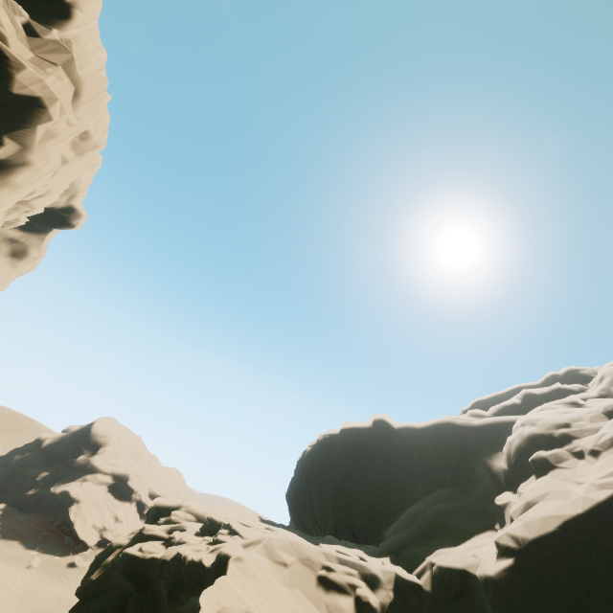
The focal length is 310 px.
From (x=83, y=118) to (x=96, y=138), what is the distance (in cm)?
161

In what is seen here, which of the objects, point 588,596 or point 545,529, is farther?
point 545,529

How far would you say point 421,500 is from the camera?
82.5ft

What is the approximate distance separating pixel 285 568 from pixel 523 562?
30.7 ft

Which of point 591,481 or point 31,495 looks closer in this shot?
point 591,481

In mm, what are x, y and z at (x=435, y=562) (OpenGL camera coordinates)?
(6400, -12728, -15227)

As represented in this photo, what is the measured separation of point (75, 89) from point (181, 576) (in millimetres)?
30129

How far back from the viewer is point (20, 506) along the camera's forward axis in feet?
195

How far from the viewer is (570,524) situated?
12633mm

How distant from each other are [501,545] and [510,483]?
26.7 feet

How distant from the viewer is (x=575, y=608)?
10.5m

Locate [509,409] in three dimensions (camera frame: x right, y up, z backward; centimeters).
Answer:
(2017, -1025, -3052)

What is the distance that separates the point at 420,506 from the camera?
22.8 meters

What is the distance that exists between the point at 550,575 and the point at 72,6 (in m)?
41.4

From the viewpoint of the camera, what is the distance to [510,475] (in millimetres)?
20312

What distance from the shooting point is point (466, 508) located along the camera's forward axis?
20.4 metres

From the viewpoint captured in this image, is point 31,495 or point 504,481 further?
point 31,495

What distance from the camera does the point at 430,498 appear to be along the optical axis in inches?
922

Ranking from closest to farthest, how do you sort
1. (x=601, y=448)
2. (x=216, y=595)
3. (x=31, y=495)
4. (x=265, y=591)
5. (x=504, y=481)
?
(x=216, y=595)
(x=265, y=591)
(x=601, y=448)
(x=504, y=481)
(x=31, y=495)

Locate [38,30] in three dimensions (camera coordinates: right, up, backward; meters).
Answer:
(-15.98, 16.50, -18.30)

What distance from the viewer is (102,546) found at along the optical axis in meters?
53.8

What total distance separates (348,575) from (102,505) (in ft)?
219

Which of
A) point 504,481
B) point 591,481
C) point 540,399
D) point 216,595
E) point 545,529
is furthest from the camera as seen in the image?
point 540,399
